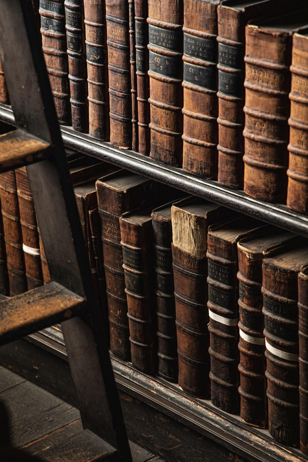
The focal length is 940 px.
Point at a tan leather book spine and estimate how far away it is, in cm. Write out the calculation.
Position in the image: (266, 112)
Endpoints: (266, 200), (268, 29)
Apparent size = sqrt((268 - 266)**2 + (200 - 29)**2) = 171 px
Physical size ~ 27.8 cm
Depth = focal length * physical size / apparent size = 940 * 27.8 / 171 = 152.8 cm
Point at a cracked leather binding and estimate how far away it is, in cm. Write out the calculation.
Position in the image: (224, 310)
Endpoints: (223, 410), (234, 214)
Apparent size = sqrt((234 - 223)**2 + (410 - 214)**2) = 196 px
Physical size ~ 36.7 cm
Depth = focal length * physical size / apparent size = 940 * 36.7 / 196 = 176.0 cm
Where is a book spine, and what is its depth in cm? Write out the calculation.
Position in the image: (281, 352)
Endpoints: (278, 267), (285, 443)
Apparent size = sqrt((285 - 278)**2 + (443 - 267)**2) = 176 px
Physical size ~ 31.6 cm
Depth = focal length * physical size / apparent size = 940 * 31.6 / 176 = 168.8 cm
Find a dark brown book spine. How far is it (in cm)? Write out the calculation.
Position in the image: (231, 96)
Endpoints: (231, 8), (231, 186)
Apparent size = 186 - 8 = 178 px
Physical size ~ 30.0 cm
Depth = focal length * physical size / apparent size = 940 * 30.0 / 178 = 158.4 cm
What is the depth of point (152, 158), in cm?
176.8
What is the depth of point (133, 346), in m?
1.985
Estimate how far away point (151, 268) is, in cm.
187.6
